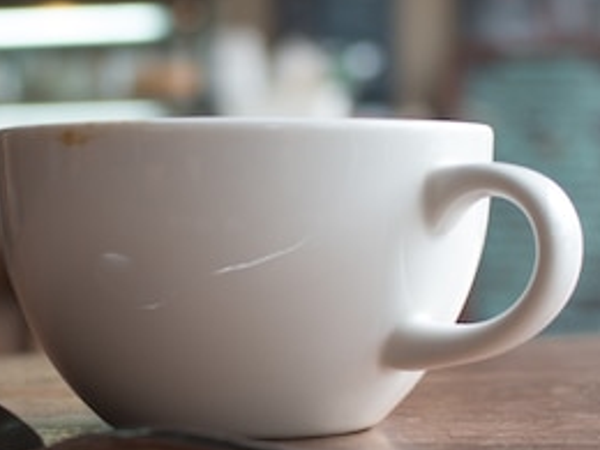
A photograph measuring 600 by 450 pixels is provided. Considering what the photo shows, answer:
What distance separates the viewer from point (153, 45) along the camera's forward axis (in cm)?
410

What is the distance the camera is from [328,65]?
440cm

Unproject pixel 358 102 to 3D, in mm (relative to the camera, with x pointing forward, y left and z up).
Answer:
(4721, -180, 376)

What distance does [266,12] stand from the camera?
4.75m

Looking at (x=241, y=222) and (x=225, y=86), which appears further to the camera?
(x=225, y=86)

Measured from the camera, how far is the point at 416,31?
4754mm

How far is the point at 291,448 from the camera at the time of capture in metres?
0.44

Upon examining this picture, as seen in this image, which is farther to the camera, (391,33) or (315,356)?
(391,33)

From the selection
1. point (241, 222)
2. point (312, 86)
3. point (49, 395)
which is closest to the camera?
point (241, 222)

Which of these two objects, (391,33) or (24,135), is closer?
(24,135)

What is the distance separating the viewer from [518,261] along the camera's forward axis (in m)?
4.34

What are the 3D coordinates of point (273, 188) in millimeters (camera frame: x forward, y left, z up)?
(463, 8, 11)

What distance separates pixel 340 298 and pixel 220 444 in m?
0.09

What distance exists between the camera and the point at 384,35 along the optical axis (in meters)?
4.74

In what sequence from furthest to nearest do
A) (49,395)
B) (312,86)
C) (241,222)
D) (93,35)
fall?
(93,35) → (312,86) → (49,395) → (241,222)

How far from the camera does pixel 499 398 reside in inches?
23.6

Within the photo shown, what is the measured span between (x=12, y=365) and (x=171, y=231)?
34cm

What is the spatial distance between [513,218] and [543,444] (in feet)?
12.6

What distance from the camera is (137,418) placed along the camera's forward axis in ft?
1.63

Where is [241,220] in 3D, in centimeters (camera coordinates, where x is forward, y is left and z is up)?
(46, 2, 0)

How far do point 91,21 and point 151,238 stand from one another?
369 cm

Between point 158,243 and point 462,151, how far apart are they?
0.34 feet

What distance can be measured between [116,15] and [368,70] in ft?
3.12
